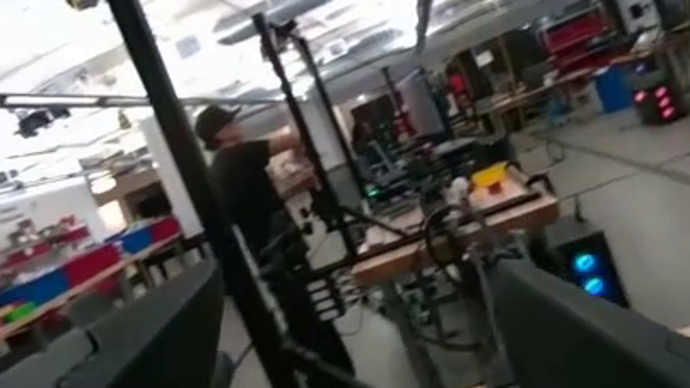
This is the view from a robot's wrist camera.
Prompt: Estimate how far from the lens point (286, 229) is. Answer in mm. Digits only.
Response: 2278

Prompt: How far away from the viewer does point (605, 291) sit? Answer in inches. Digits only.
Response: 98.9

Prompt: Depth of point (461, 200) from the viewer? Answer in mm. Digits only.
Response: 2198

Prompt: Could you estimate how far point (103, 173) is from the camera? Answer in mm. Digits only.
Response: 5338

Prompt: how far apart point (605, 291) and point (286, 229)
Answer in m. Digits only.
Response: 1.436

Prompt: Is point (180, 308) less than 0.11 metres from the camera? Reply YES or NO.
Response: YES

